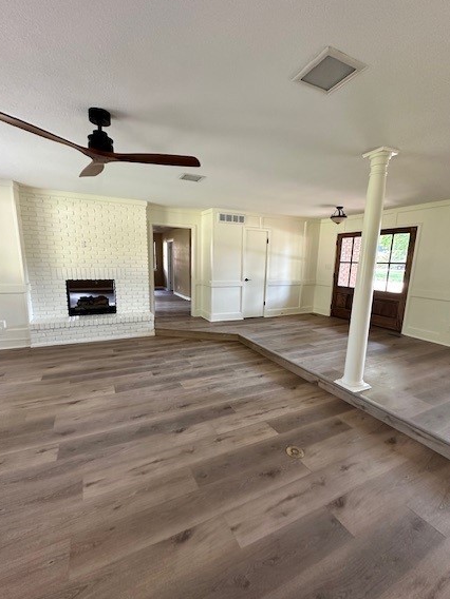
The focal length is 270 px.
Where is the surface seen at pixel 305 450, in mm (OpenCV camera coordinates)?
(661, 1240, 2119)

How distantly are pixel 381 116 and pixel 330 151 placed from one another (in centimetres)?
68

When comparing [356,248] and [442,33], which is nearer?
[442,33]

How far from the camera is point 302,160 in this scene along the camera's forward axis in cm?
298

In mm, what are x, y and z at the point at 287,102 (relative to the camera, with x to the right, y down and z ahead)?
(436, -1344, 1924)

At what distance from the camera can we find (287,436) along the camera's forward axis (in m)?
2.30

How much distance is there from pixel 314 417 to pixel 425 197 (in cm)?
413

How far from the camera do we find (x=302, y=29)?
1.34m

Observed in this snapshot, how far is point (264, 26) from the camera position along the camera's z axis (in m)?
1.34

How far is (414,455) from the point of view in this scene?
2096 millimetres

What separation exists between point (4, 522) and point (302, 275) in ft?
21.9

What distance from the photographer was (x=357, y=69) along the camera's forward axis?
5.17ft

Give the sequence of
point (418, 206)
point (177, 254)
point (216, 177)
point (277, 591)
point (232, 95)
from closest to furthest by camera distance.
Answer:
point (277, 591) → point (232, 95) → point (216, 177) → point (418, 206) → point (177, 254)

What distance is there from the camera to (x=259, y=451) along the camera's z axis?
210 cm

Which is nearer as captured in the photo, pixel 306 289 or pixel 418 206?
pixel 418 206

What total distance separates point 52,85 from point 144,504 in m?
2.73

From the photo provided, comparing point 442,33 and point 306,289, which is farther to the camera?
point 306,289

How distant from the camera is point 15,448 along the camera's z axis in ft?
6.86

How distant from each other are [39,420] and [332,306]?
629 cm

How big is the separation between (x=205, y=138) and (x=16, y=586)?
3182mm

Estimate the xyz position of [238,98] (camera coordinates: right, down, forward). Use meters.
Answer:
(0.09, -1.36, 1.91)

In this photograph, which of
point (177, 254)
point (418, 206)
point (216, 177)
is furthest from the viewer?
point (177, 254)

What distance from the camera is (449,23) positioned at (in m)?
1.25
